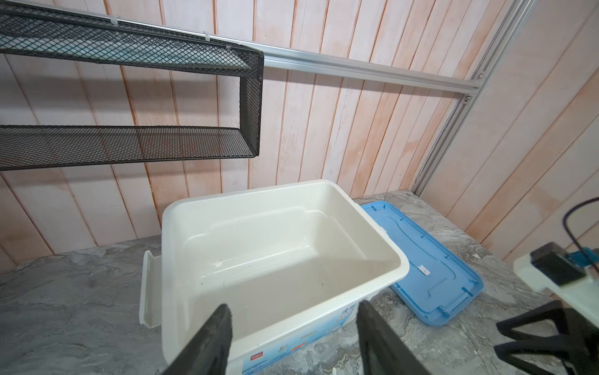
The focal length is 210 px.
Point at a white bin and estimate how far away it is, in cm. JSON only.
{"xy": [284, 252], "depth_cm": 49.8}
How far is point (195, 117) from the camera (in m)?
0.40
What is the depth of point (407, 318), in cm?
43.1
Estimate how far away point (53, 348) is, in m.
0.31
